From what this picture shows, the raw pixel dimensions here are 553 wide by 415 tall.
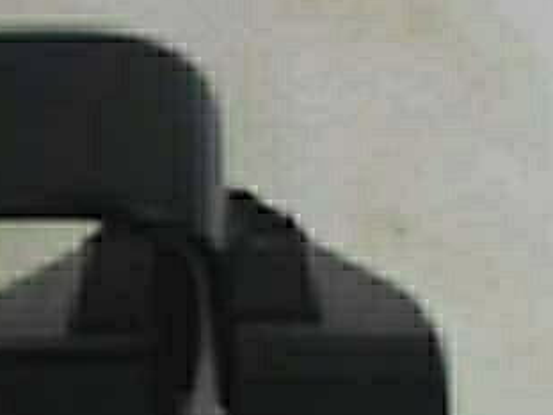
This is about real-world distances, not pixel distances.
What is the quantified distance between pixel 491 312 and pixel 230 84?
0.082 m

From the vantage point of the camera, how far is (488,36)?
0.291 metres

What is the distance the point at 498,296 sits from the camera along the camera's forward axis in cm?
27.2

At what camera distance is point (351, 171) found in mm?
276

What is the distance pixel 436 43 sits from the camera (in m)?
0.289

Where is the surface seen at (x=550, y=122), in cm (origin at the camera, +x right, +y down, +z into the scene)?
(6.8, -2.1, 28.7)

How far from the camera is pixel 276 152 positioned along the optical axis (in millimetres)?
275

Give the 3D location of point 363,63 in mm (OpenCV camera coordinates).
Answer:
(22, -36, 285)

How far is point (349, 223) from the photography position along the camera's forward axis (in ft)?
0.892

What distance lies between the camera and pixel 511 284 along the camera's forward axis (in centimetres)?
27.3

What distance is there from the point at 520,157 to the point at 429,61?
1.29 inches

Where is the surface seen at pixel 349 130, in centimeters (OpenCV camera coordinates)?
(1.8, -1.9, 27.9)

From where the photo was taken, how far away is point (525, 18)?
0.294 meters

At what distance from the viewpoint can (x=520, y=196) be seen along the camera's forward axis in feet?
0.917

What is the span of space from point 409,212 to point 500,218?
0.022 meters

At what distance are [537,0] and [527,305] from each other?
81mm
